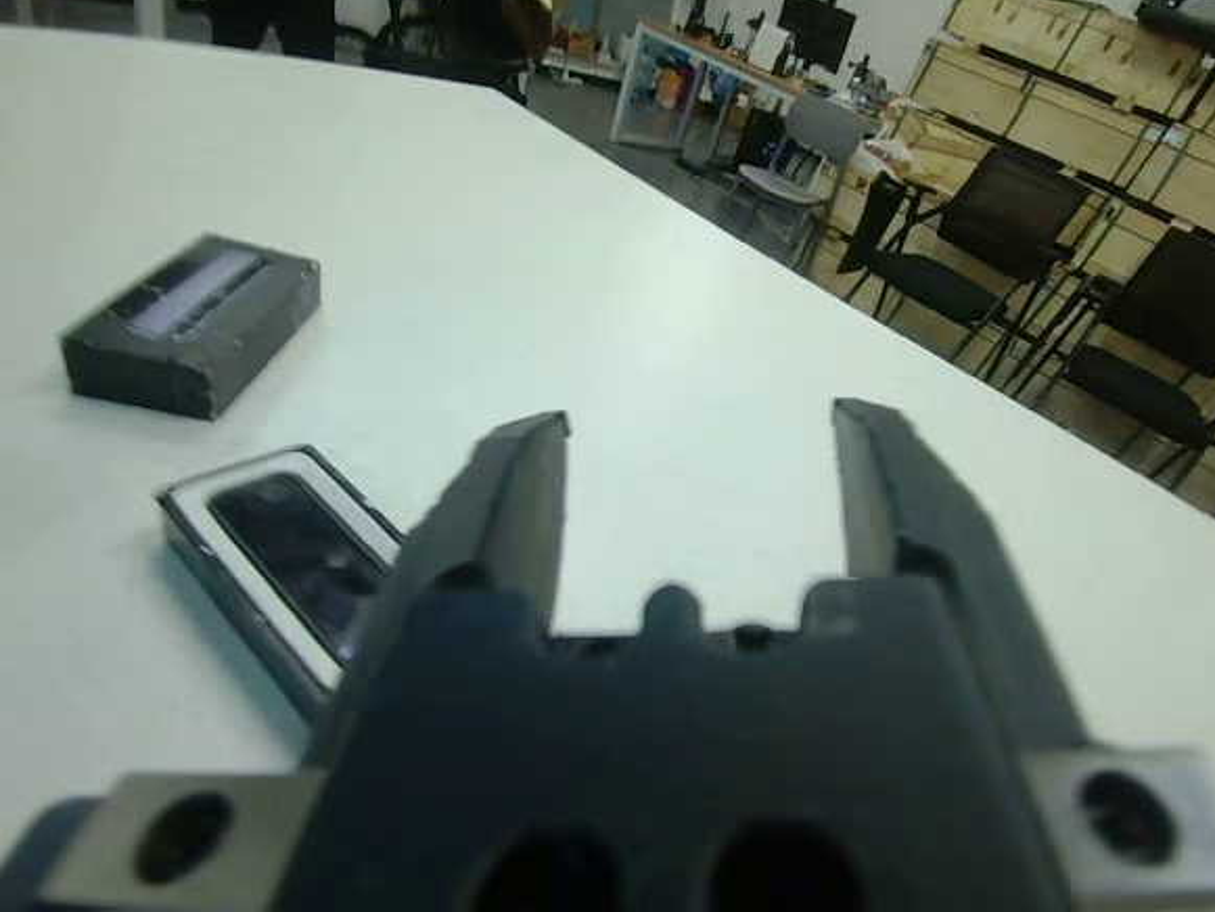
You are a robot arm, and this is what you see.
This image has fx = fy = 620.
- If you measured the box at pixel x=182, y=342 with a tape, what would you get along its longest side, in cm?
- 11.0cm.
- Depth of the box at pixel x=182, y=342 from the viewer, in cm?
- Its depth is about 23.8cm.
